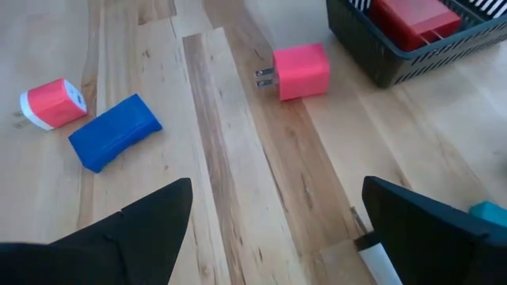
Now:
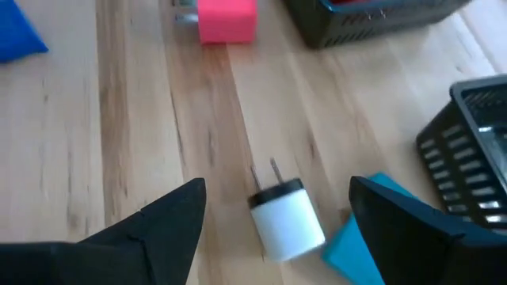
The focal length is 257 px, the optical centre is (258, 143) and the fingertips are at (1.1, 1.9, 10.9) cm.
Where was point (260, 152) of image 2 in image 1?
[353, 191]
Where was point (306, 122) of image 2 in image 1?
[391, 158]
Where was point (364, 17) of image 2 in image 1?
[432, 53]
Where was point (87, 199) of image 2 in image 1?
[211, 249]
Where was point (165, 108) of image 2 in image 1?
[260, 162]
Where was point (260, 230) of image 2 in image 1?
[375, 274]
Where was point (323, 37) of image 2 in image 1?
[393, 78]
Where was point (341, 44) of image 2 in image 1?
[409, 78]
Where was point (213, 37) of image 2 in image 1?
[292, 95]
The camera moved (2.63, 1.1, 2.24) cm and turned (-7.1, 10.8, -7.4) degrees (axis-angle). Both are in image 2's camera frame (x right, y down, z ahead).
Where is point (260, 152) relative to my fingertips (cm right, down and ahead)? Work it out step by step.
Match in image 1: (353, 191)
Lens distortion: small
Without the rotation = (353, 191) rotated by (7.1, -10.8, 7.4) degrees = (295, 165)
Shift in x = 295 − 260 = 35 px
Pixels from centre = 295 − 258 = 37 px
Depth = (focal length × move right − pixels from centre × move ahead) ÷ shift = (257 × 2.63 − 37 × 2.24) ÷ 35 = (675.91 − 82.88) ÷ 35 = 593.03 ÷ 35 = 16.9 cm
Right of the camera = (x − centre x) × depth ÷ focal length = (260 − 258) × 16.9 ÷ 257 = 0.1 cm
Down from the camera = (y − centre y) × depth ÷ focal length = (152 − 143) × 16.9 ÷ 257 = 0.6 cm
Offset = (right, down, depth) − fingertips = (0.1, 0.6, 16.9) − (1.1, 1.9, 10.9) = (-1.0, -1.3, 6.0) cm
Between the fingers? no
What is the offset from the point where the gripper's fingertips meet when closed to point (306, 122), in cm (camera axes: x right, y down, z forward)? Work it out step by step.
Match in image 1: (391, 158)
Lens distortion: small
Without the rotation = (391, 158) rotated by (7.1, -10.8, 7.4) degrees = (333, 139)
Shift in x = 333 − 306 = 27 px
Pixels from centre = 333 − 258 = 75 px
Depth = (focal length × move right − pixels from centre × move ahead) ÷ shift = (257 × 2.63 − 75 × 2.24) ÷ 27 = (675.91 − 168) ÷ 27 = 507.91 ÷ 27 = 18.8 cm
Right of the camera = (x − centre x) × depth ÷ focal length = (306 − 258) × 18.8 ÷ 257 = 3.5 cm
Down from the camera = (y − centre y) × depth ÷ focal length = (122 − 143) × 18.8 ÷ 257 = -1.5 cm
Offset = (right, down, depth) − fingertips = (3.5, -1.5, 18.8) − (1.1, 1.9, 10.9) = (2.4, -3.4, 7.9) cm
Between the fingers? no
